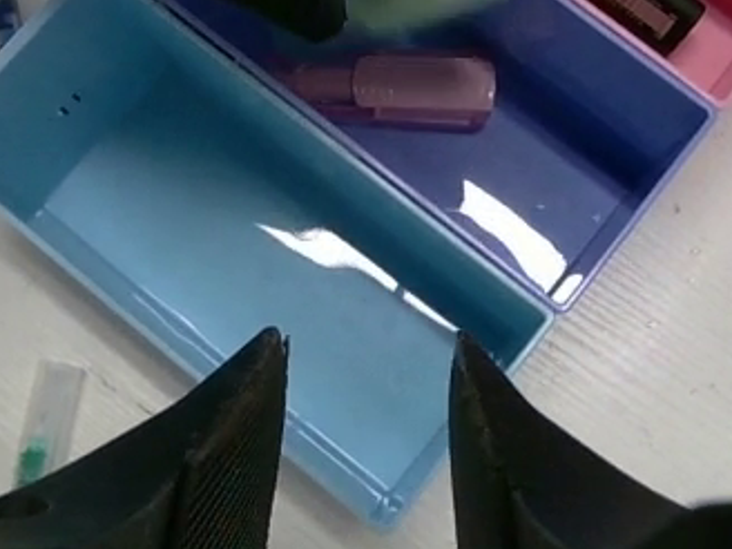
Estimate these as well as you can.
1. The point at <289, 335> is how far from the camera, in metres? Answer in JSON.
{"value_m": 0.303}
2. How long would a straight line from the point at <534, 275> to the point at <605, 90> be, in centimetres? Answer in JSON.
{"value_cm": 6.9}
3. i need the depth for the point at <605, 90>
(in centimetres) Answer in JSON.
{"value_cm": 26.9}
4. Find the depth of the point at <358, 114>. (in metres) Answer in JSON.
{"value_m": 0.310}
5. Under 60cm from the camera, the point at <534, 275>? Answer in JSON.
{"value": true}
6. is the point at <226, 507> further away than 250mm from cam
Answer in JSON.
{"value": false}
